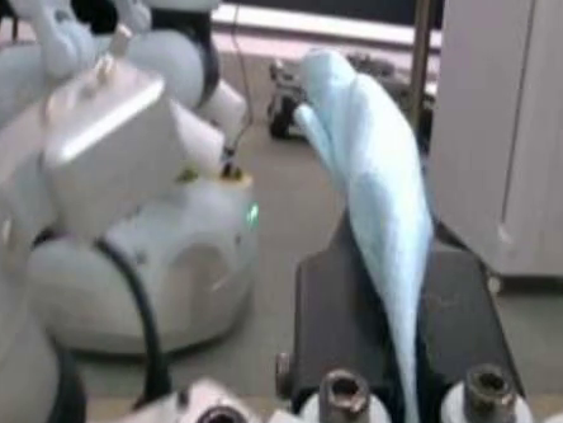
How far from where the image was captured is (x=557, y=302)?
1642 millimetres

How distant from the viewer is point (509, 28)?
5.305 feet

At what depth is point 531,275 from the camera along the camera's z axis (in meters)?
1.64

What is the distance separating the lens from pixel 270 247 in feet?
6.00

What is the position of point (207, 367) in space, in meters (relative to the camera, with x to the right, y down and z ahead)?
(-0.143, 0.229, 1.211)

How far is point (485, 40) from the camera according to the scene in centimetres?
172.6

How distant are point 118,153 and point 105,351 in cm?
109.1

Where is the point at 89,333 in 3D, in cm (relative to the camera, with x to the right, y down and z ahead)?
(-36.7, 17.6, 120.7)

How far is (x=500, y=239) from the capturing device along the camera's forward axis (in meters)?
1.65

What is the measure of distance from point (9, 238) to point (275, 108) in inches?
115.20

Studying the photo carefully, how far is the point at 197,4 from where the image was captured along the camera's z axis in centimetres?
128.0

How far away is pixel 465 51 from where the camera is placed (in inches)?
71.89

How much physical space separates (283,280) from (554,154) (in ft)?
2.52

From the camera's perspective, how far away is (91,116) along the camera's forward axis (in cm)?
19.3

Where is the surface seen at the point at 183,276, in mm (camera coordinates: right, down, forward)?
(-192, 96, 1233)
